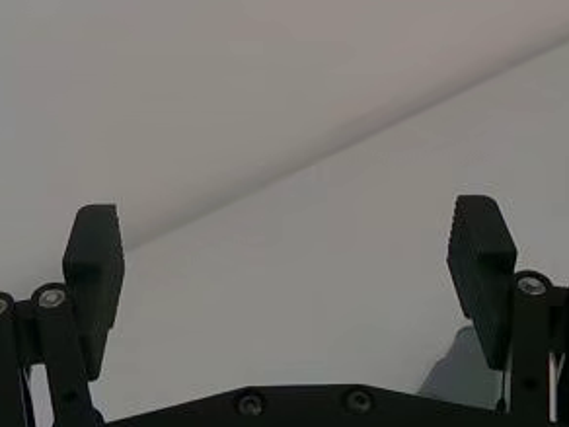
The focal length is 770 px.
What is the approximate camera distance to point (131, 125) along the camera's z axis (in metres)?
0.349

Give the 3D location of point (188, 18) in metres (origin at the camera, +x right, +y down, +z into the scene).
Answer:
(-0.044, -0.088, 0.340)

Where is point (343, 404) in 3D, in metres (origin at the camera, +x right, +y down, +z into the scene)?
(0.008, 0.027, 0.114)

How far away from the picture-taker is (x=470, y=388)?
0.262m

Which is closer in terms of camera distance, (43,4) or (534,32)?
(43,4)

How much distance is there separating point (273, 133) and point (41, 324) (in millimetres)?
262

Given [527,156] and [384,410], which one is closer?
[384,410]

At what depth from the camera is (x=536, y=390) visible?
130 millimetres

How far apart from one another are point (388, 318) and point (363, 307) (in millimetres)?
12

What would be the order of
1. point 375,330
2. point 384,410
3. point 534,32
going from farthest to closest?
1. point 534,32
2. point 375,330
3. point 384,410

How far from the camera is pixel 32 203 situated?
1.114ft

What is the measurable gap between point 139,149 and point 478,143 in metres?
0.171

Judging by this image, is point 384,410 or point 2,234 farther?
point 2,234

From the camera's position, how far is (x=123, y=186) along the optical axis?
1.179 ft

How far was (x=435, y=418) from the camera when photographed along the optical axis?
11.1 cm

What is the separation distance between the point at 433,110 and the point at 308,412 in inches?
13.14

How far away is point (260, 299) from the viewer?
323mm

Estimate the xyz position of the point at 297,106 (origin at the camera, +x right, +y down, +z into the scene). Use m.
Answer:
(0.006, -0.056, 0.394)

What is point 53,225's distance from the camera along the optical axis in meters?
0.349

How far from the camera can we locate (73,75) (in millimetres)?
324

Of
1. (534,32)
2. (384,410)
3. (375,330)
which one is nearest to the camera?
(384,410)

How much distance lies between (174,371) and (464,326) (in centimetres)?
11.2

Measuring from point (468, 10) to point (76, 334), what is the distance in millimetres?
348
